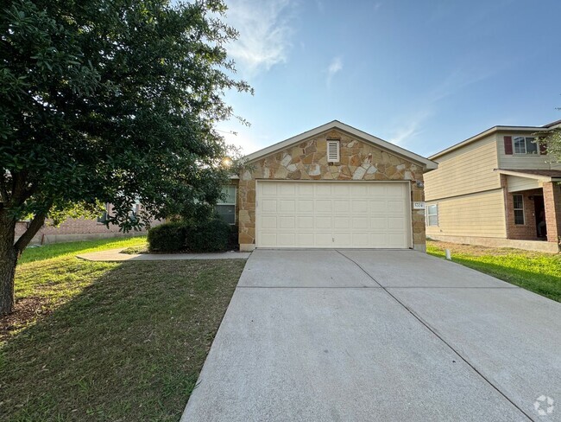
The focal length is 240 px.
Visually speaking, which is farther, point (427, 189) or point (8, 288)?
point (427, 189)

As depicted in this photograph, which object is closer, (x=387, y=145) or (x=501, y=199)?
(x=387, y=145)

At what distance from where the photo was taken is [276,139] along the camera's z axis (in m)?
8.52

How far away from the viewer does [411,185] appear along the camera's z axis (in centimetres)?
840

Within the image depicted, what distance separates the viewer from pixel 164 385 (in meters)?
2.11

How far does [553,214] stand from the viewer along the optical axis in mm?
10016

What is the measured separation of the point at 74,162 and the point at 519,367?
4903mm

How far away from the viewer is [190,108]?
4199 millimetres

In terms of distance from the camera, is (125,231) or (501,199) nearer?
(125,231)

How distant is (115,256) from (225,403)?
7.16 m

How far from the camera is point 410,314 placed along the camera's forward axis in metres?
3.48

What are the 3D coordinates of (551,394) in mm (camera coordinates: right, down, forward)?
(2245, 1522, 2016)

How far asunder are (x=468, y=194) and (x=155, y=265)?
52.6 feet

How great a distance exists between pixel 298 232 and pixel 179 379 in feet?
20.9

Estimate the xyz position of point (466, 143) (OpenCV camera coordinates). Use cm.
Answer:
(1058, -380, 1381)

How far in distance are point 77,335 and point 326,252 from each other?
626 centimetres

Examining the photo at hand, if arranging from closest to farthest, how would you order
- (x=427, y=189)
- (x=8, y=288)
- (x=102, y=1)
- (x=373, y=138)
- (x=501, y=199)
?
(x=102, y=1) → (x=8, y=288) → (x=373, y=138) → (x=501, y=199) → (x=427, y=189)

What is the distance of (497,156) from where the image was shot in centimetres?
1230

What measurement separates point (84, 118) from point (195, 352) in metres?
3.08

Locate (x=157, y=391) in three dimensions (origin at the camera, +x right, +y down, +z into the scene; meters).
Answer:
(-1.03, 1.51, 2.04)

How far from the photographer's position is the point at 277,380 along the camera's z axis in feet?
7.13

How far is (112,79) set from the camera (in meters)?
3.06

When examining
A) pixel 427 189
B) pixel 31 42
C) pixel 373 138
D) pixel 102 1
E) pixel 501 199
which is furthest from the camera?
pixel 427 189
